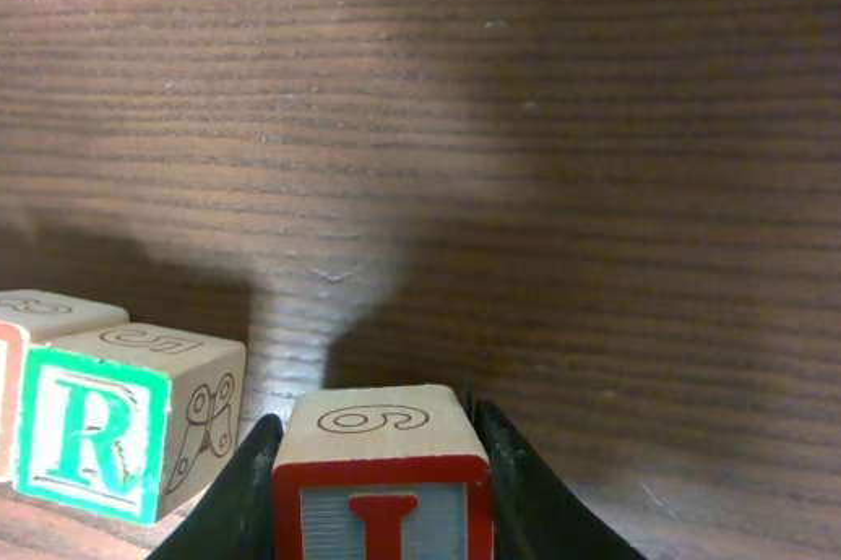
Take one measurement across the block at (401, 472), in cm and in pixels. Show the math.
Real size ≈ 3.0 cm
Edges: (273, 472), (489, 472)
Size in the image = 489 - 273 = 216 px
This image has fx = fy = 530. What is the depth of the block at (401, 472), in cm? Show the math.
Distance from the camera = focal length * real size / size in the image = 530 * 3.0 / 216 = 7.4 cm
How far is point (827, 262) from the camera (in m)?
0.093
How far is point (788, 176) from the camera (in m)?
0.094
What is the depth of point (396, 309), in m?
0.110
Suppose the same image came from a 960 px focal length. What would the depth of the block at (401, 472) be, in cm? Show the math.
Distance from the camera = focal length * real size / size in the image = 960 * 3.0 / 216 = 13.3 cm
